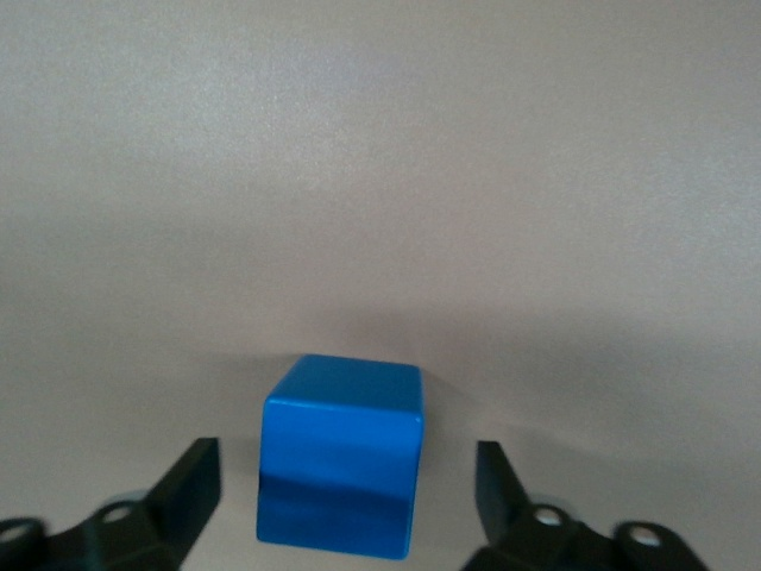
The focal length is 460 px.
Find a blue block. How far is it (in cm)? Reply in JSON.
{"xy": [341, 425], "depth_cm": 13.3}
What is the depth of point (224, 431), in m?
0.191
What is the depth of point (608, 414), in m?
0.181
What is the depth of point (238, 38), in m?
0.171
